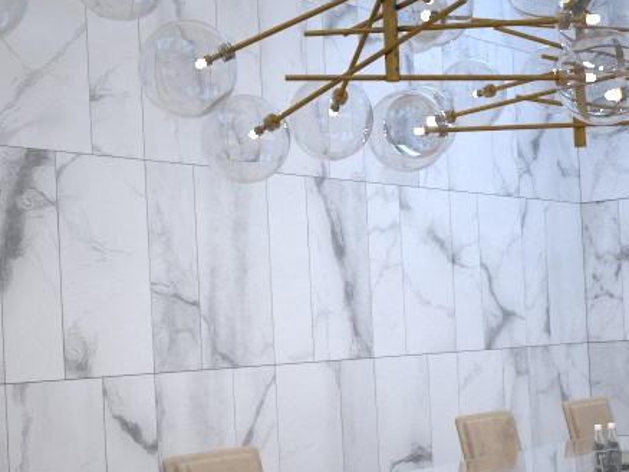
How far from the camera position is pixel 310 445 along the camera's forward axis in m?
8.42

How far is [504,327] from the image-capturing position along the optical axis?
33.6 ft

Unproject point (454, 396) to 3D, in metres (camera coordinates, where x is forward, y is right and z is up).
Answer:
(9.65, 1.07, -1.23)

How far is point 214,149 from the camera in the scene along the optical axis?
4.03 m

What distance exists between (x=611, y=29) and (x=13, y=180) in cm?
434

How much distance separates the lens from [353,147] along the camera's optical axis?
13.8 feet

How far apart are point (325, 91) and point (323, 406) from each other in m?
4.94

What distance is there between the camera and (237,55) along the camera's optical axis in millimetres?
8252

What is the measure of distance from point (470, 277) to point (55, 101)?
3951 mm

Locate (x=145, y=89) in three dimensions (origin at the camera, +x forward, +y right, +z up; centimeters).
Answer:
(374, -48, 42)

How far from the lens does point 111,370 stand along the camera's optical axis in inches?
287

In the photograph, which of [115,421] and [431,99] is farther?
[115,421]

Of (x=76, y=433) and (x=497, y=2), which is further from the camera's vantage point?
(x=497, y=2)

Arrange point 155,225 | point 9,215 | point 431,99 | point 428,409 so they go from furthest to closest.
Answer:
point 428,409
point 155,225
point 9,215
point 431,99

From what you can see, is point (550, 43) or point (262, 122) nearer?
point (262, 122)

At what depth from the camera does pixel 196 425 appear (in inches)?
303

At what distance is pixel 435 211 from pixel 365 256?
0.93 meters

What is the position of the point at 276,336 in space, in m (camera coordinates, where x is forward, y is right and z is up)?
(8.28, -0.24, -0.65)

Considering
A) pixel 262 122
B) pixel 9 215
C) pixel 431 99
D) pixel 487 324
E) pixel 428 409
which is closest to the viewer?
pixel 262 122

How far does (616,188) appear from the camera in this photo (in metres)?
11.1

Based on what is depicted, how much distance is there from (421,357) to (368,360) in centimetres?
62

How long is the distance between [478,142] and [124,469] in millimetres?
4292

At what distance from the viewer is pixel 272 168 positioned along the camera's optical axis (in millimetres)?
4062
